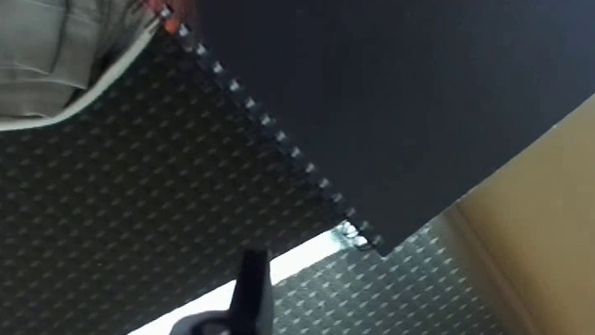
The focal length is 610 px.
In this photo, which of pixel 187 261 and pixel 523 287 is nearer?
pixel 523 287

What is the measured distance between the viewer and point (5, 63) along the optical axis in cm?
57.7

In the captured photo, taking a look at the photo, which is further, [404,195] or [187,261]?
[187,261]

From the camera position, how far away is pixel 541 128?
238mm

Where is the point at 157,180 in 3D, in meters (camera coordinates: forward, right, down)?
(0.955, -0.215, 0.020)

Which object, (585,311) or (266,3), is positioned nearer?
(266,3)

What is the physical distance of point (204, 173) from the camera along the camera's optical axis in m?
0.959

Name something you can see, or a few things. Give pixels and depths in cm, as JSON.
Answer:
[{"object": "spiral-bound book", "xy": [431, 62], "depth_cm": 22.6}]

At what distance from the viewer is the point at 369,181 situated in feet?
0.801

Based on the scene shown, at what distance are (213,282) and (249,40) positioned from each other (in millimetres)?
847

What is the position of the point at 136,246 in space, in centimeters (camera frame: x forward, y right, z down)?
(98.8, -25.7, 12.8)

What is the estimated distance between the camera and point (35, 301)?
3.276 feet

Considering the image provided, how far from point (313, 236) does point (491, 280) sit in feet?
2.415

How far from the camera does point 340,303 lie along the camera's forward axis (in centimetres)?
106.2

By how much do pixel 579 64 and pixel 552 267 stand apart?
92 millimetres

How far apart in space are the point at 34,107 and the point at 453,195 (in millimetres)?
458

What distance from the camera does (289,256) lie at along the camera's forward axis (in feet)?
3.358

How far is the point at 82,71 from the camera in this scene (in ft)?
1.895
